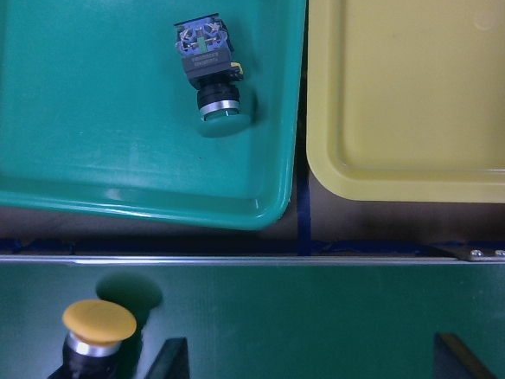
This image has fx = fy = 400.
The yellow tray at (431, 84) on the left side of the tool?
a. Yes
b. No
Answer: b. No
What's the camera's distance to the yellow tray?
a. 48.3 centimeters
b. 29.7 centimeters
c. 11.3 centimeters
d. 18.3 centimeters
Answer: b. 29.7 centimeters
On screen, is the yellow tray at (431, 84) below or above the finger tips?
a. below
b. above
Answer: b. above
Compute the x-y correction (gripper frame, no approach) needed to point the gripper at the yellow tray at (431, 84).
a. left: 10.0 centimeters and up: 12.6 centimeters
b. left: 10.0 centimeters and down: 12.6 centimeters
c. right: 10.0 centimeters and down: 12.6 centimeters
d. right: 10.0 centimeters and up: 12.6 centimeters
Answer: d. right: 10.0 centimeters and up: 12.6 centimeters
